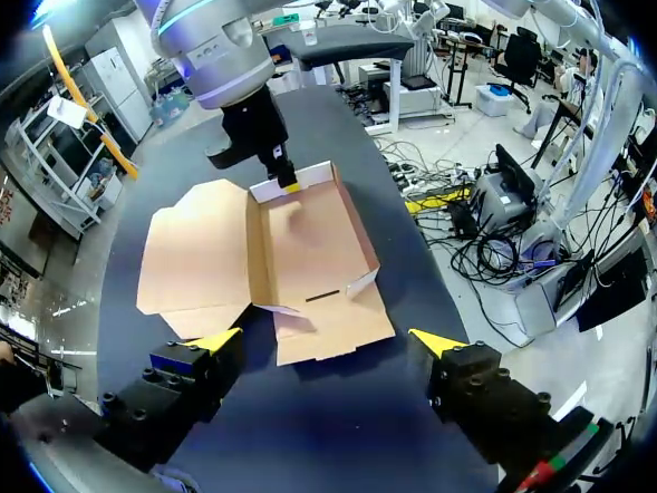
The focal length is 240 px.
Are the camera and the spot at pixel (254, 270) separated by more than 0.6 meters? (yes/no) no
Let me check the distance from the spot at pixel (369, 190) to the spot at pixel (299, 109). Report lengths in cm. 34.7 centimeters
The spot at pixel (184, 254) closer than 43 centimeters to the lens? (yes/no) yes
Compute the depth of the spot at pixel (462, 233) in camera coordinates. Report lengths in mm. 994 millimeters
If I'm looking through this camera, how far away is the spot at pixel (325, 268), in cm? 31.0 centimeters
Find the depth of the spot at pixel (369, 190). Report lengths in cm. 36.9 centimeters
